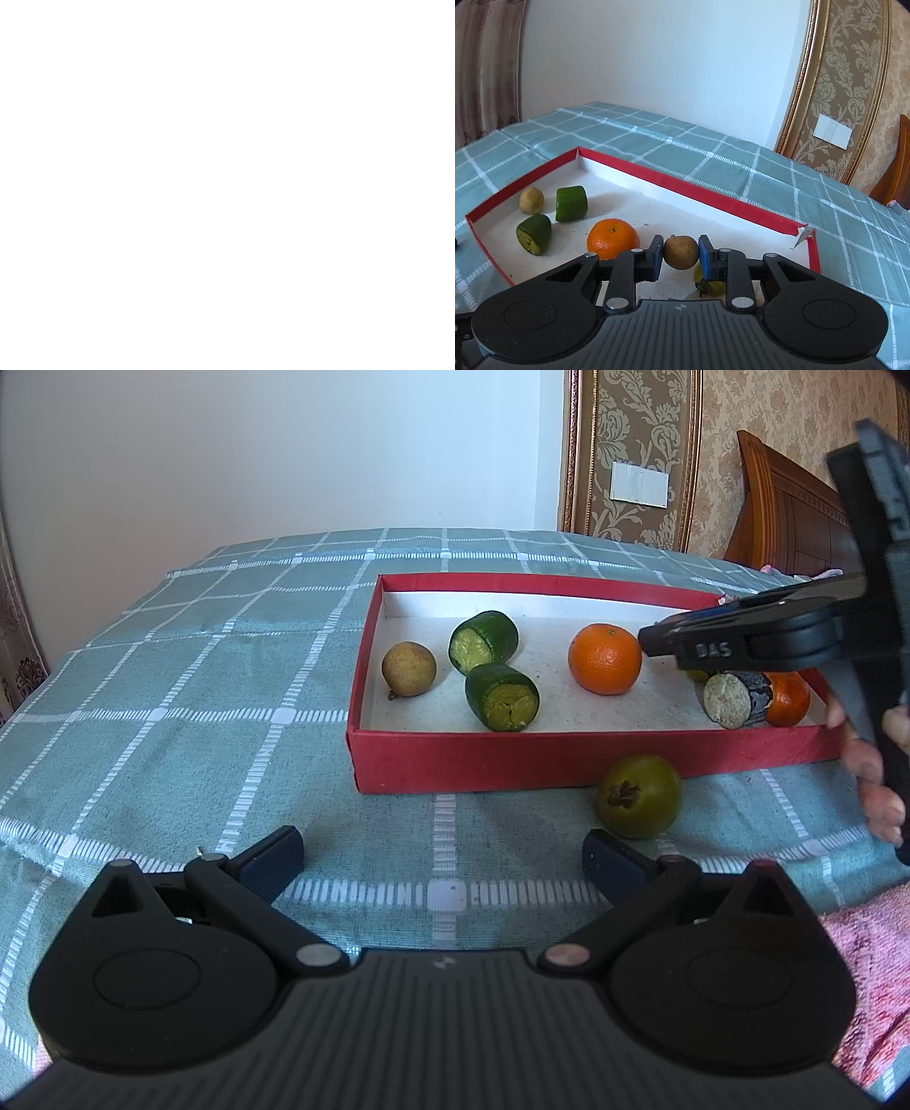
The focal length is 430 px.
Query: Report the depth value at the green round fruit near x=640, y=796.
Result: roughly 13.9 cm
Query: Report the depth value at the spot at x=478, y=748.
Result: roughly 15.3 cm
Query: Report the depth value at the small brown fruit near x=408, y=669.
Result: roughly 20.9 cm
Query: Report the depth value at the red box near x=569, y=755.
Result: roughly 15.7 cm
